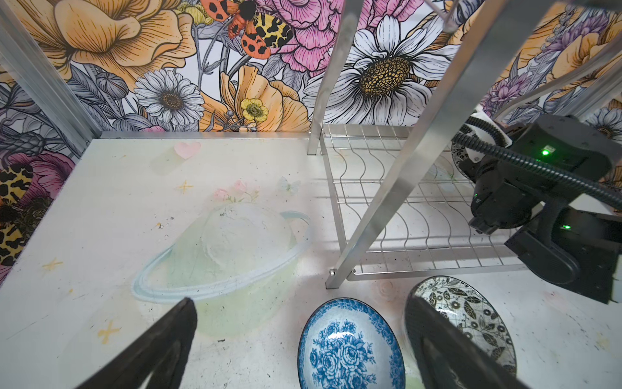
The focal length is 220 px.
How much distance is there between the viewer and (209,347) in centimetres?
27.7

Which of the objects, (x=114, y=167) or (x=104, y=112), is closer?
(x=114, y=167)

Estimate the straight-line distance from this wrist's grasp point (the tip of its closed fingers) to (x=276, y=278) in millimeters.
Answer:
254

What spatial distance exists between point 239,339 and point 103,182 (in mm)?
358

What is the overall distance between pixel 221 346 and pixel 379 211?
260 millimetres

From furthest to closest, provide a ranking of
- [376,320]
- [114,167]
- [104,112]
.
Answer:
[104,112]
[114,167]
[376,320]

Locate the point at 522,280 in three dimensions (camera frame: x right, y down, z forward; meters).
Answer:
(0.371, 0.148, 0.369)

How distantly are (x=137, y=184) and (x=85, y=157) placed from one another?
128 mm

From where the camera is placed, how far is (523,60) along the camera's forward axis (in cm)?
47.8

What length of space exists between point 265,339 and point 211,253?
5.62 inches

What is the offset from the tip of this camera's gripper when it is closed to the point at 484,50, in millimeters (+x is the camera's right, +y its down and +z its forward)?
(73, -102, -7)

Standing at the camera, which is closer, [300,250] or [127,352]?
[127,352]

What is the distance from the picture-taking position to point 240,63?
417 mm

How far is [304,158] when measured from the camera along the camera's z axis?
1.577 feet

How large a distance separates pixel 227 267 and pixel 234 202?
11.2 cm

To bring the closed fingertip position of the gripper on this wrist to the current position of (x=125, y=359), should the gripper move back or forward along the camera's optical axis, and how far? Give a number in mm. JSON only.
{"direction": "back", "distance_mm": 33}

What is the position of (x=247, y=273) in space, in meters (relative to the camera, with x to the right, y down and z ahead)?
(-0.085, 0.123, 0.332)

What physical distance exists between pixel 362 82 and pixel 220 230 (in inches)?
15.70

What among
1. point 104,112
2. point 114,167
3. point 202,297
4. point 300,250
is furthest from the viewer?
point 104,112

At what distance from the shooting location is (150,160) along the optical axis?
1.425ft

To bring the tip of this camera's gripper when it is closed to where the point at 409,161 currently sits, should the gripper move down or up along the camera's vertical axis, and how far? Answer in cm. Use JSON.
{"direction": "up", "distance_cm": 6.5}

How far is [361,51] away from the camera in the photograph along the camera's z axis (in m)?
0.423

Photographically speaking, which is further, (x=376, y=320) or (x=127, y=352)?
(x=376, y=320)

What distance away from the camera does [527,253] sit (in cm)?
19.2

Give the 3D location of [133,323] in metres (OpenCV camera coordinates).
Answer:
(-0.219, 0.165, 0.283)

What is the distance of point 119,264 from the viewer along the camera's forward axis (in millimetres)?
321

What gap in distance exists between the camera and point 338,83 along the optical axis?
0.467 metres
